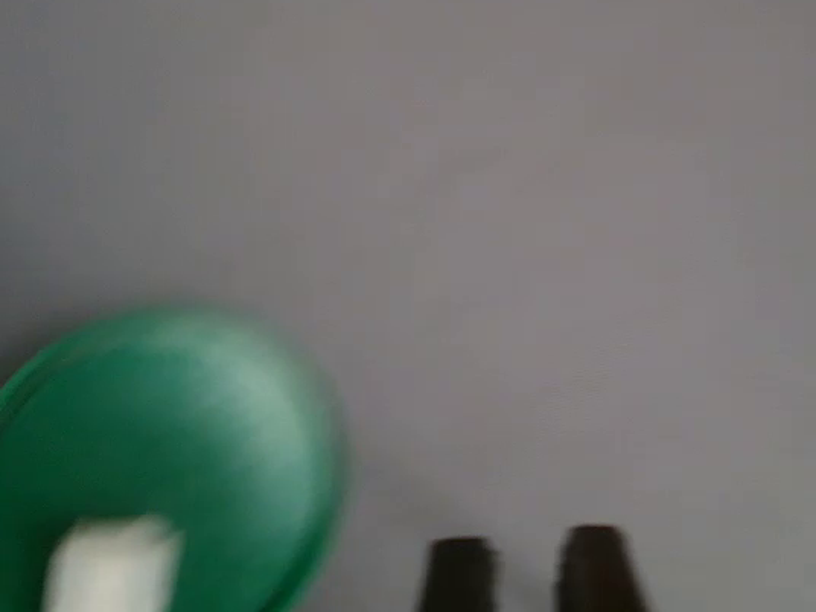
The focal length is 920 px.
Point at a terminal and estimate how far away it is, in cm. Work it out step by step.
Location: (107, 565)
Opposite edges: (51, 564), (175, 564)
Size in the image = 175 - 51 = 124 px
Physical size ~ 2.9 cm
Distance from the camera = focal length * physical size / size in the image = 920 * 2.9 / 124 = 21.5 cm
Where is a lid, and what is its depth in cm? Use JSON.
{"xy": [184, 414], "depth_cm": 22.5}
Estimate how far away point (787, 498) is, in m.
0.286
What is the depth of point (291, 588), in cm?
22.9
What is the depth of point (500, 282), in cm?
25.5
